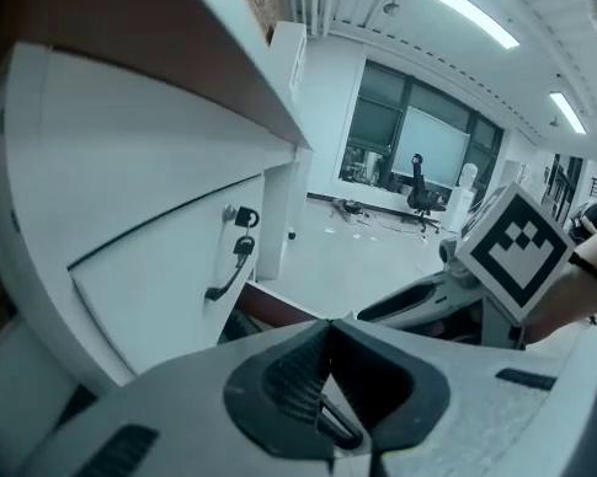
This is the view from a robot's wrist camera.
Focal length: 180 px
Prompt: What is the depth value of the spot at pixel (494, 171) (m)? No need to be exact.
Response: 2.70 metres

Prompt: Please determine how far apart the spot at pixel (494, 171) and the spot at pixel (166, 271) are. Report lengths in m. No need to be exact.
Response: 5.41 metres

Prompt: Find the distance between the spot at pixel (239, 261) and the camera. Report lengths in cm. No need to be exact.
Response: 22 centimetres

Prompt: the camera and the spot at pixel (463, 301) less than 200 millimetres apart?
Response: Yes

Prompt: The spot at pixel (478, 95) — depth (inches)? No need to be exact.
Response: 77 inches

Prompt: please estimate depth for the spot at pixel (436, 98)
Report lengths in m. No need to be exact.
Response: 2.40 metres

